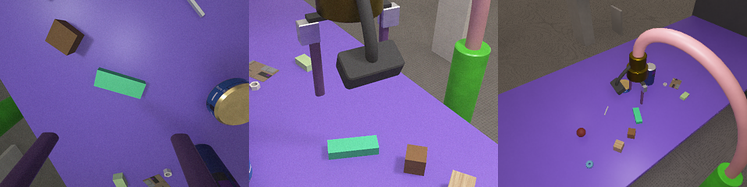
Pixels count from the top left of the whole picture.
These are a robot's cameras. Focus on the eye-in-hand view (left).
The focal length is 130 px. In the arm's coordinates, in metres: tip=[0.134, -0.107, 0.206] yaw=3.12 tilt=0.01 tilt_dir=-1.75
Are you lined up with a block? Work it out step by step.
Block: at (119, 83)
Going straight down, the gripper lands at: (121, 77)
Gap right in the picture ≈ -0.004 m
Gap up in the picture ≈ -0.010 m
Picture right, in the arm's axes = (cos(yaw), sin(yaw)) = (cos(3.12), sin(3.12)) = (-1.000, 0.022)
Picture up, in the arm's axes = (-sin(yaw), cos(yaw)) = (-0.022, -1.000)
Move = gap right × picture right + gap up × picture up = -0.004 × (-1.000, 0.022) + (-0.010) × (-0.022, -1.000) = (0.004, 0.010) m
Target = tip + move = (0.134, -0.107) + (0.004, 0.010) = (0.138, -0.097) m
Length of the move = √(0.004² + 0.010²) = 0.011 m
Lined up (within 0.02 m)? 0.011 < 0.02, so yes
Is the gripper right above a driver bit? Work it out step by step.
Driver bit: at (196, 8)
Going straight down, the gripper lands at: (121, 77)
Gap right in the picture ≈ 0.109 m
Gap up in the picture ≈ 0.100 m
Picture right, in the arm's axes = (cos(yaw), sin(yaw)) = (cos(3.12), sin(3.12)) = (-1.000, 0.022)
Picture up, in the arm's axes = (-sin(yaw), cos(yaw)) = (-0.022, -1.000)
Move = gap right × picture right + gap up × picture up = 0.109 × (-1.000, 0.022) + 0.100 × (-0.022, -1.000) = (-0.111, -0.098) m
Target = tip + move = (0.134, -0.107) + (-0.111, -0.098) = (0.023, -0.205) m
Length of the move = √((-0.111)² + (-0.098)²) = 0.148 m
Lined up (within 0.02 m)? 0.148 ≥ 0.02, so no
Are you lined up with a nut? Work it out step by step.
Nut: at (167, 172)
Going straight down, the gripper lands at: (121, 77)
Gap right in the picture ≈ 0.115 m
Gap up in the picture ≈ -0.265 m
Picture right, in the arm's axes = (cos(yaw), sin(yaw)) = (cos(3.12), sin(3.12)) = (-1.000, 0.022)
Picture up, in the arm's axes = (-sin(yaw), cos(yaw)) = (-0.022, -1.000)
Move = gap right × picture right + gap up × picture up = 0.115 × (-1.000, 0.022) + (-0.265) × (-0.022, -1.000) = (-0.109, 0.268) m
Target = tip + move = (0.134, -0.107) + (-0.109, 0.268) = (0.025, 0.161) m
Length of the move = √((-0.109)² + 0.268²) = 0.289 m
Lined up (within 0.02 m)? 0.289 ≥ 0.02, so no
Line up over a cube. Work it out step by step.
Cube: at (64, 37)
Going straight down, the gripper lands at: (121, 77)
Gap right in the picture ≈ -0.078 m
Gap up in the picture ≈ 0.064 m
Picture right, in the arm's axes = (cos(yaw), sin(yaw)) = (cos(3.12), sin(3.12)) = (-1.000, 0.022)
Picture up, in the arm's axes = (-sin(yaw), cos(yaw)) = (-0.022, -1.000)
Move = gap right × picture right + gap up × picture up = -0.078 × (-1.000, 0.022) + 0.064 × (-0.022, -1.000) = (0.077, -0.066) m
Target = tip + move = (0.134, -0.107) + (0.077, -0.066) = (0.211, -0.173) m
Length of the move = √(0.077² + (-0.066)²) = 0.101 m
Lined up before the move (within 0.02 m)? 0.101 ≥ 0.02, so no
